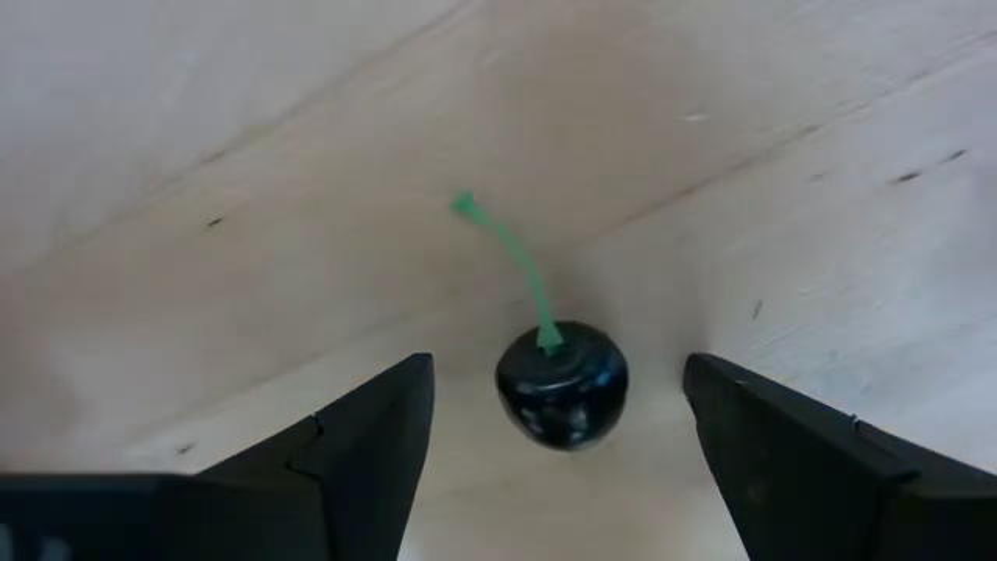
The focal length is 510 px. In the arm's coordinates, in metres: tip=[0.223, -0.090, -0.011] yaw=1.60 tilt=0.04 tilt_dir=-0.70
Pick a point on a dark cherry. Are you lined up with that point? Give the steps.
Dark cherry: pixel (563, 384)
Spot straight below the gripper: (549, 373)
Offset right in the image ≈ 0.002 m
Offset up in the image ≈ 0.003 m
Image right, in the arm's axes = (cos(yaw), sin(yaw)) = (cos(1.60), sin(1.60)) = (-0.029, 1.000)
Image up, in the arm's axes = (-sin(yaw), cos(yaw)) = (-1.000, -0.029)
Move = offset right × image right + offset up × image up = 0.002 × (-0.029, 1.000) + 0.003 × (-1.000, -0.029) = (-0.003, 0.002) m
New position = tip + move = (0.223, -0.090) + (-0.003, 0.002) = (0.220, -0.088) m
Distance to move = √((-0.003)² + 0.002²) = 0.004 m
Lined up (within 0.02 m)? 0.004 < 0.02, so yes
